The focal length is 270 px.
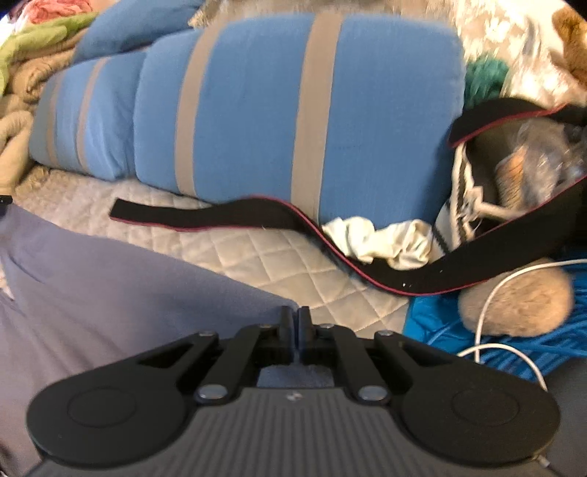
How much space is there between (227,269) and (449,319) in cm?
26.7

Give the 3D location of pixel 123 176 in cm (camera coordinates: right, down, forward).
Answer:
(-39.5, -16.6, 53.5)

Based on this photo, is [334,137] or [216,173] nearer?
[334,137]

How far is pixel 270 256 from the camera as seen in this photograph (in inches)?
13.42

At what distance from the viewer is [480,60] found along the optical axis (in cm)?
25.5

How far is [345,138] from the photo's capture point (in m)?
0.326

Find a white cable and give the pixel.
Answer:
(484,310)

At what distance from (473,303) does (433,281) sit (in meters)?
0.057

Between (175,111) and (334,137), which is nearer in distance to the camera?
(334,137)

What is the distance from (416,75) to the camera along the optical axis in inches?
10.54

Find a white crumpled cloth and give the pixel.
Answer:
[382,239]

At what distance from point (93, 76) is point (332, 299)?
77.6 cm

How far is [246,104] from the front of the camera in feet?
1.173

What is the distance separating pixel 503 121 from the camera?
0.669 ft

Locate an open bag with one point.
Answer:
(514, 165)

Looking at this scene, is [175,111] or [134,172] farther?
[134,172]

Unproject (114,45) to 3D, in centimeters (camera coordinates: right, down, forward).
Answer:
(-51.7, -58.8, 49.7)

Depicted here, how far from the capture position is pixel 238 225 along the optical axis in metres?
0.376

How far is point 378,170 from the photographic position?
0.326m

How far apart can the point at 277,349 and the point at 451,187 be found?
31.5cm
